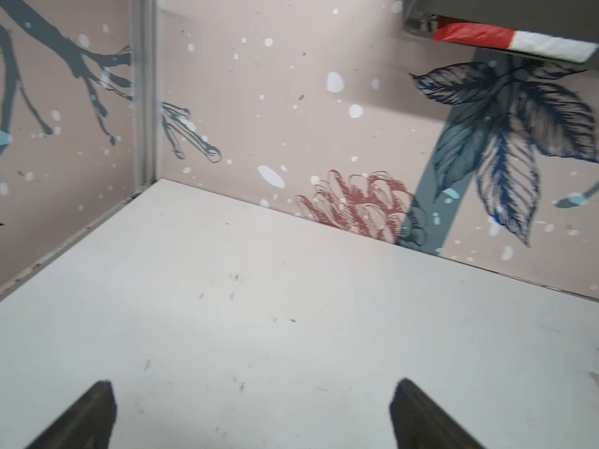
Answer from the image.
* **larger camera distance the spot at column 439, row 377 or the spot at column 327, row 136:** The spot at column 327, row 136
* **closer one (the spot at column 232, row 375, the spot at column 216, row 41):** The spot at column 232, row 375
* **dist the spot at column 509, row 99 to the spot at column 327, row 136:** 29 centimeters
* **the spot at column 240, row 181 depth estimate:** 64 centimeters
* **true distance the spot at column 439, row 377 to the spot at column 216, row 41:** 59 centimeters
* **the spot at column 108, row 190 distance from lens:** 53 centimeters
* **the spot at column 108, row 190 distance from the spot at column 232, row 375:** 43 centimeters
